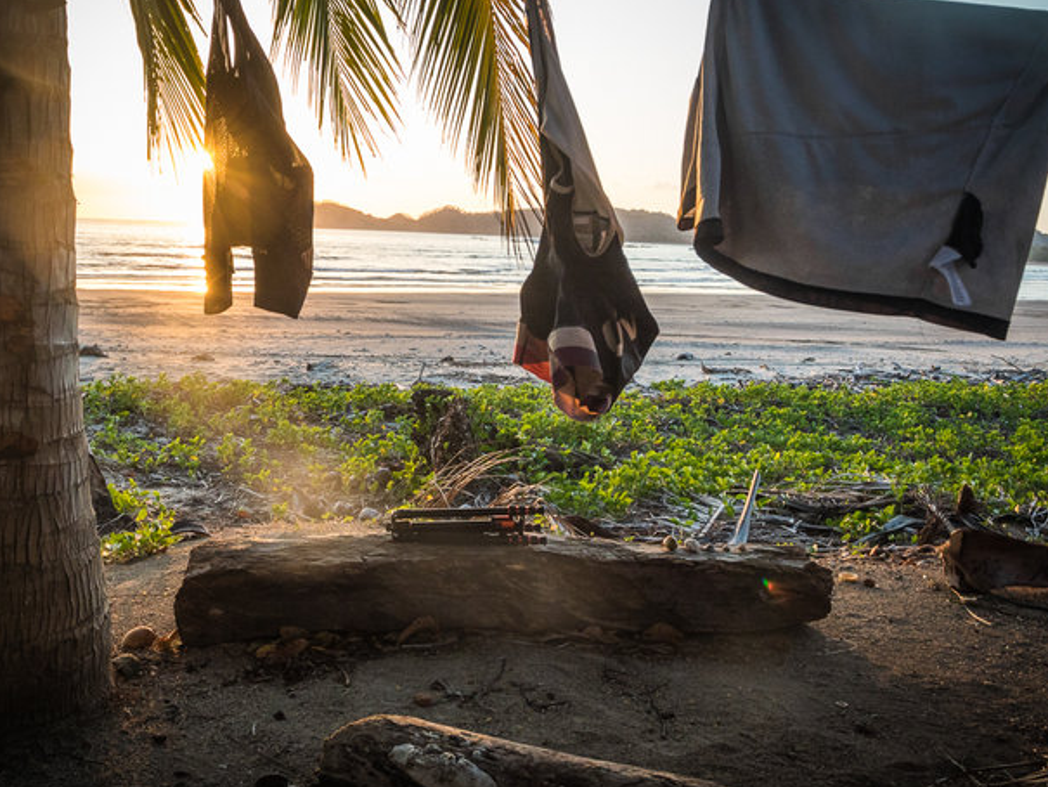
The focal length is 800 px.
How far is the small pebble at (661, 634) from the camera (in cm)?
312.5
